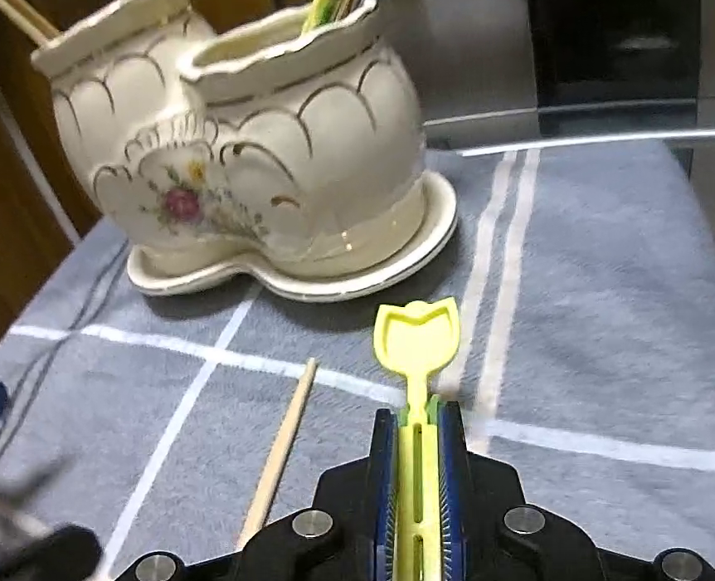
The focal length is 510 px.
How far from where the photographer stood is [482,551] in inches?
2.92

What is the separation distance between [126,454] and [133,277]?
0.099m

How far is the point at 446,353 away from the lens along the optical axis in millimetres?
139

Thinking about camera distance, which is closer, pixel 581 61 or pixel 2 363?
pixel 2 363

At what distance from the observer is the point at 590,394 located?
0.160 m

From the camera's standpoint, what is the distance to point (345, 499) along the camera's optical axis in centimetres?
8.9

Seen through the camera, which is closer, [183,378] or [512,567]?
[512,567]

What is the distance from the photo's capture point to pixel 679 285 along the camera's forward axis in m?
0.181

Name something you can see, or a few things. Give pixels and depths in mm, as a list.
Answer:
- ceramic holder (254,166): 172 mm

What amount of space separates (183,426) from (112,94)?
0.463 ft

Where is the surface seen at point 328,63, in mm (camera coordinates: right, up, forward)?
(-11, 76, 159)

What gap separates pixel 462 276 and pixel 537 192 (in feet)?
0.233

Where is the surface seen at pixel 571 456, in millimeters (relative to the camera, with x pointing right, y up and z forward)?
(67, -53, 146)

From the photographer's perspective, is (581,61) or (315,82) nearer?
(315,82)

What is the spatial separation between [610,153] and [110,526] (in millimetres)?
316

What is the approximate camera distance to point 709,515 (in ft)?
0.375

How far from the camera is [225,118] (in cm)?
16.9

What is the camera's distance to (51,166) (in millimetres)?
630
